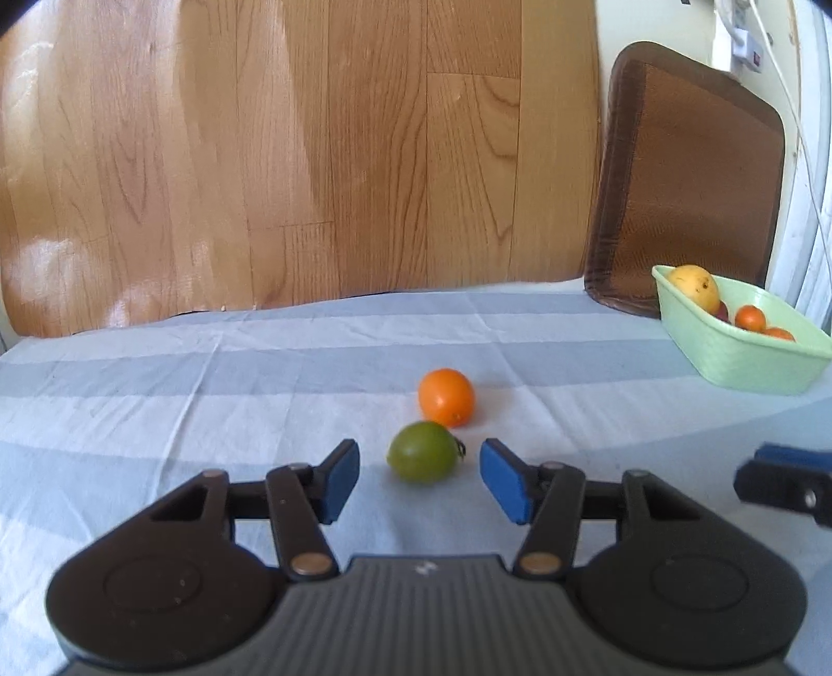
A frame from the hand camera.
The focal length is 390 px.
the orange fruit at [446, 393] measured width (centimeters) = 3.0
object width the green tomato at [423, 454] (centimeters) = 3.0
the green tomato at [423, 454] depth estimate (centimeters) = 16.4
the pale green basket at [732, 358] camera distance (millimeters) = 222
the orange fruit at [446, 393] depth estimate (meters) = 0.202
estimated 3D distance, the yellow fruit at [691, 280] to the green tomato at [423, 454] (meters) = 0.307
